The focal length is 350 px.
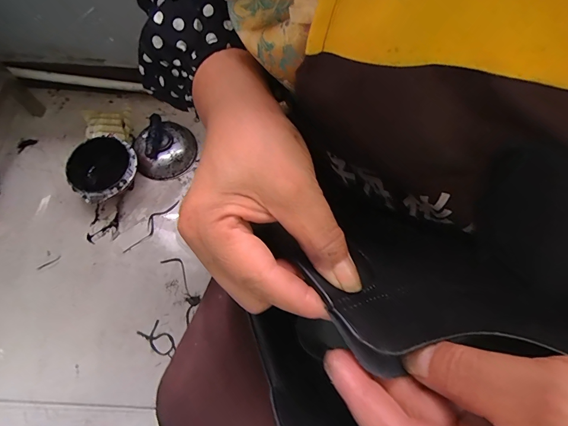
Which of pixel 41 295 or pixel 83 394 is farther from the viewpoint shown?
pixel 41 295

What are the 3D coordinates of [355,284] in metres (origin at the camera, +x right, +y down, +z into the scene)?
(0.035, 0.035, 0.174)

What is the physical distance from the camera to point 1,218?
2.479 feet

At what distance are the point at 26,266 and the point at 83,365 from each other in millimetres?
239

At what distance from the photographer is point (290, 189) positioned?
0.167 metres

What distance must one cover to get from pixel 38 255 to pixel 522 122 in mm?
839

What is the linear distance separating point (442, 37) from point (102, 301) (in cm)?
73.7

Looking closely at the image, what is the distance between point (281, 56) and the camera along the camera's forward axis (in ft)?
0.588

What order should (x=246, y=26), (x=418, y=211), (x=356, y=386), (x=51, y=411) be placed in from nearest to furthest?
(x=356, y=386)
(x=246, y=26)
(x=418, y=211)
(x=51, y=411)

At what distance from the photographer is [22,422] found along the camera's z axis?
2.015 feet

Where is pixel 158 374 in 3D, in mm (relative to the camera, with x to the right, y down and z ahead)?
(-228, 292, 643)

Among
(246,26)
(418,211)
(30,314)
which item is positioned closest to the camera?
(246,26)

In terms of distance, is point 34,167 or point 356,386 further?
point 34,167

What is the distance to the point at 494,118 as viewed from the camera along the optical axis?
0.168m

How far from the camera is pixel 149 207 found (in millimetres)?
769

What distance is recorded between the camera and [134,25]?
78.9 cm

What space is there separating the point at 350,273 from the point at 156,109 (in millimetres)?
811

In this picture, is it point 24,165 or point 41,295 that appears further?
point 24,165

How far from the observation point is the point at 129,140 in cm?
83.9

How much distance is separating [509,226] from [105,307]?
0.702m

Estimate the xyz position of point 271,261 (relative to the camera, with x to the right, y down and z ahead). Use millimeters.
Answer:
(-6, 23, 168)

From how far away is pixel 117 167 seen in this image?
0.786 m

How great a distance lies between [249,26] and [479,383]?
7.76 inches
